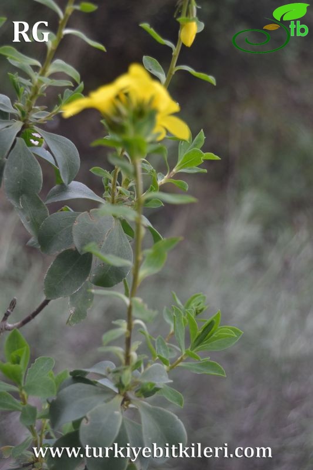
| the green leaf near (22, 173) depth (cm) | 39.8 |
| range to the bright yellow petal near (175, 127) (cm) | 33.0 |
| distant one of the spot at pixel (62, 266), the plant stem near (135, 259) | spot at pixel (62, 266) |
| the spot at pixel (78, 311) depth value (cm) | 42.7 |
